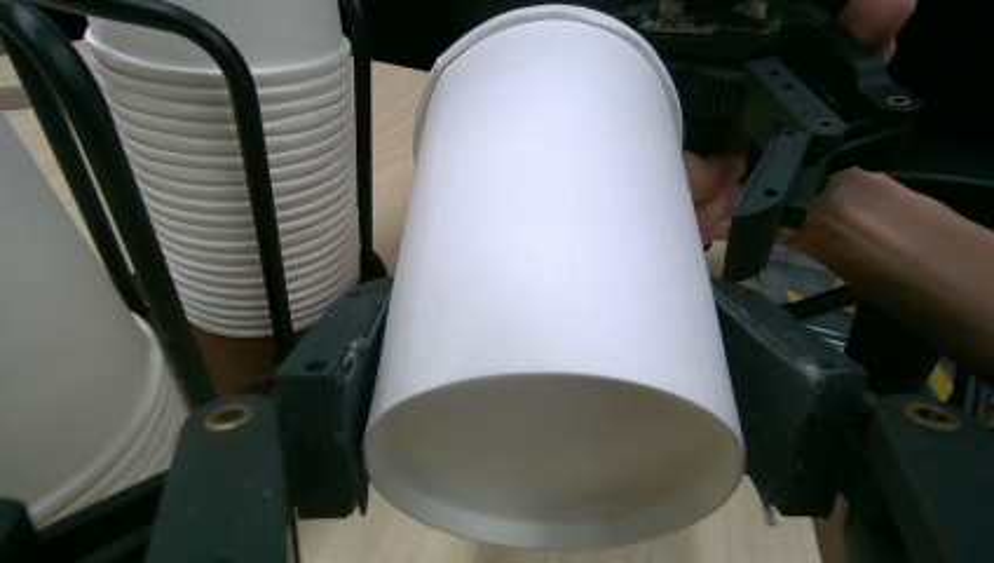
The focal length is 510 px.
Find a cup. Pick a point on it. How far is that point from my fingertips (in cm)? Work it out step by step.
Where the fingertips would meet: at (540, 315), depth ~ 11.4 cm
Cup: at (552, 256), depth ~ 6.6 cm
Forward = object depth - fingertip depth = 6.6 - 11.4 = -4.8 cm
Right of the fingertips ~ -0.2 cm
Down from the fingertips ~ -1.1 cm
Total distance = sqrt(forward**2 + right**2 + down**2) = sqrt((-4.8)**2 + (-0.2)**2 + (-1.1)**2) = 4.9 cm
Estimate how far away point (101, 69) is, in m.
0.14
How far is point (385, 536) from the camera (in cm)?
15.4
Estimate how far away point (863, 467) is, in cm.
6.1
